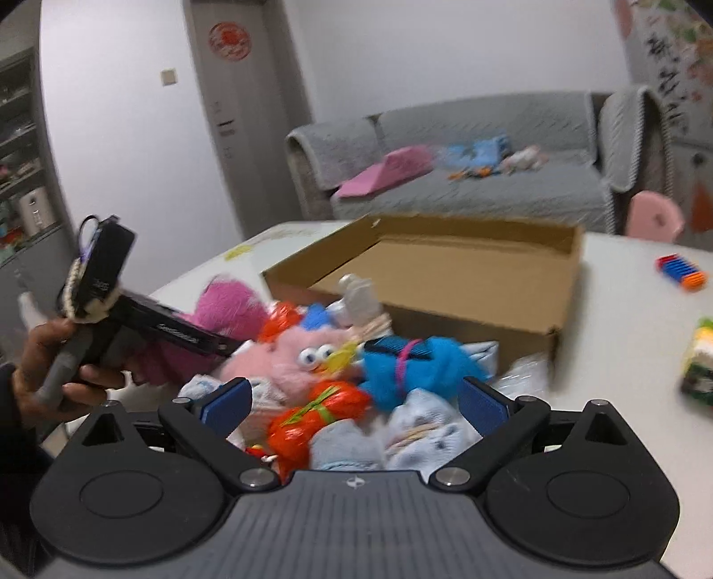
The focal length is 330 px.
viewer distance to the orange packet @ (321, 414) ... 19.8 centimeters.
distance between pixel (142, 321) and the orange packet @ (321, 414) ... 16.7 centimeters.
depth reading for pixel (333, 38) ... 162.0 centimeters.
pixel (301, 369) depth value ... 23.0 centimeters.
camera distance pixel (169, 230) minus pixel (75, 210) ... 40.3 centimeters.
proximity winner pixel (473, 132) vs pixel (142, 321) ... Pixel (142, 321).
pixel (507, 494) camera range ... 4.9 centimeters.
